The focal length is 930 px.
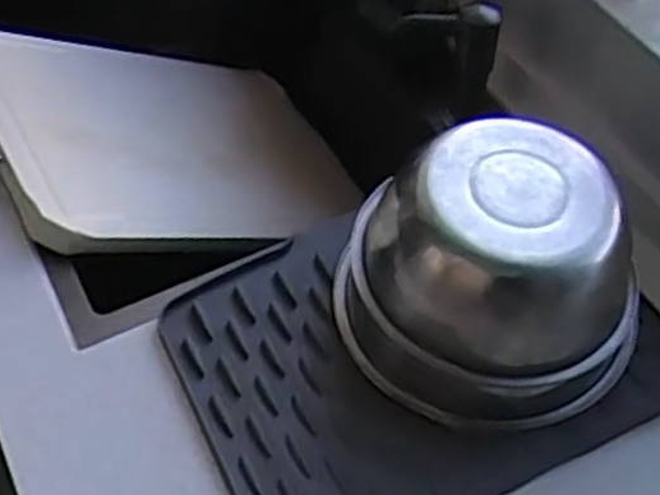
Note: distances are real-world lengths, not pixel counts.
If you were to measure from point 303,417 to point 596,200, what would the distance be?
26.0cm

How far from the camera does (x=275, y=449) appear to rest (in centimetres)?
66.3

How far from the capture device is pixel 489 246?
0.605 meters

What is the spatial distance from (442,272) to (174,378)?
0.713ft

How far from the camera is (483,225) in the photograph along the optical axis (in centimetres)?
61.5

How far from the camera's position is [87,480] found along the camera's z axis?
65.2 cm

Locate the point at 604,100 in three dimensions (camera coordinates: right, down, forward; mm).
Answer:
(260, -140, 878)

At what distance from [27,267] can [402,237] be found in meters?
0.318

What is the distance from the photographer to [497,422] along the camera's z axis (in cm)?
66.7

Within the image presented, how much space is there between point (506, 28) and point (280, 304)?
372mm

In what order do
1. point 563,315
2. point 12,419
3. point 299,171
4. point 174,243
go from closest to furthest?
point 563,315 → point 12,419 → point 174,243 → point 299,171

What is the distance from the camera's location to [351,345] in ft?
2.339

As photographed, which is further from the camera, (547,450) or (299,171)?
(299,171)

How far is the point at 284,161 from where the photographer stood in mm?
1045

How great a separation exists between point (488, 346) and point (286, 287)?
19.1 cm

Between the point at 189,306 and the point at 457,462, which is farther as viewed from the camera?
the point at 189,306

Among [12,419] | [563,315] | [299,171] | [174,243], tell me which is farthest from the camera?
[299,171]

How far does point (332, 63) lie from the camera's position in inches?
41.11

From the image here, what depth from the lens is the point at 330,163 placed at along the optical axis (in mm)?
1103

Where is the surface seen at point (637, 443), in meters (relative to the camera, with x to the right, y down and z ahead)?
(0.220, 0.140, 0.662)

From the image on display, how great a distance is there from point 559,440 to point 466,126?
0.234 m

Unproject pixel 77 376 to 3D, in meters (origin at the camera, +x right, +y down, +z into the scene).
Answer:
(-0.192, 0.098, 0.709)

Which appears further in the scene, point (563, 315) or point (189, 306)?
point (189, 306)
